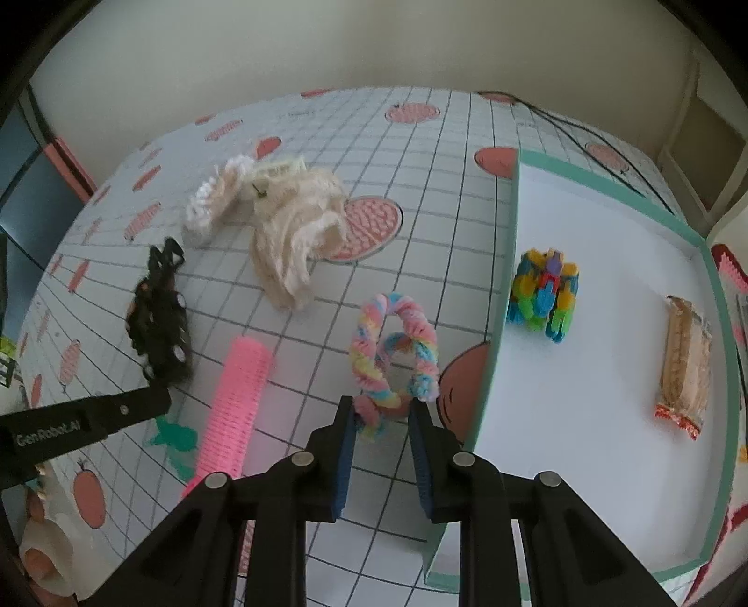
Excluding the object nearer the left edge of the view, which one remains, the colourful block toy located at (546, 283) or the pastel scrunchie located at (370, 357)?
The colourful block toy
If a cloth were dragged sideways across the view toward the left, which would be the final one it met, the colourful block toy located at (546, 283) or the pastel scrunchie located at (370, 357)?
The pastel scrunchie
